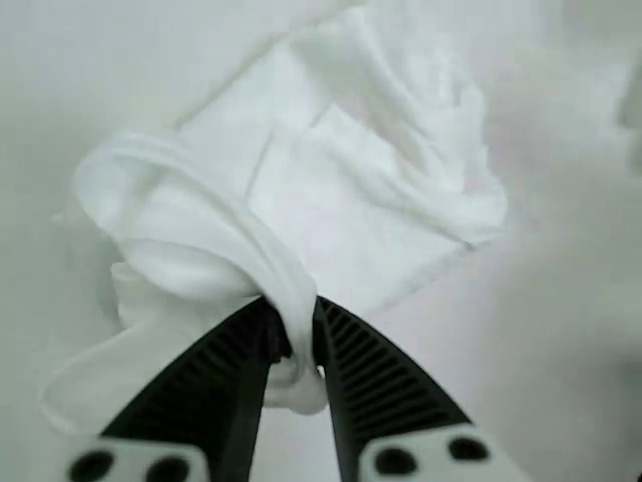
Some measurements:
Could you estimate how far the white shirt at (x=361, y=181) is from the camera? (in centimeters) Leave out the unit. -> 20.5
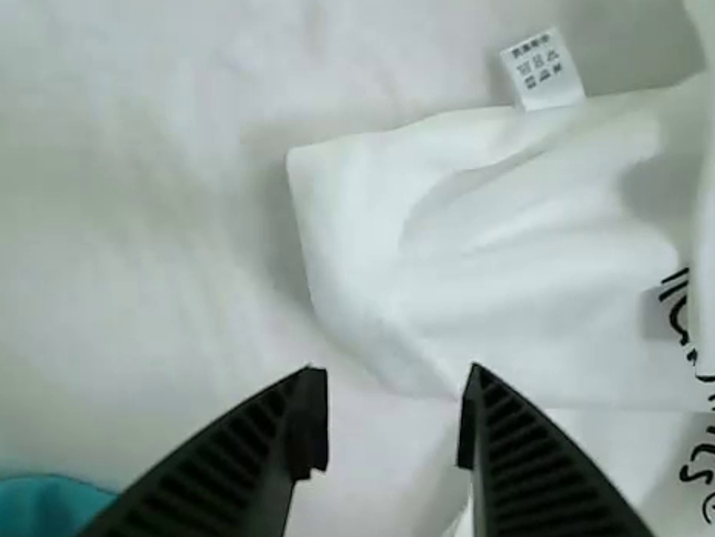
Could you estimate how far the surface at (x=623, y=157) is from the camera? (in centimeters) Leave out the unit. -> 16.9
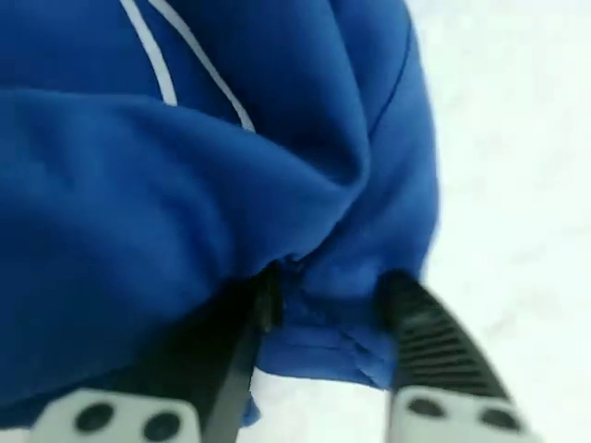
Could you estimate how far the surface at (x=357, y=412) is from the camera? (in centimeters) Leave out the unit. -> 16.5
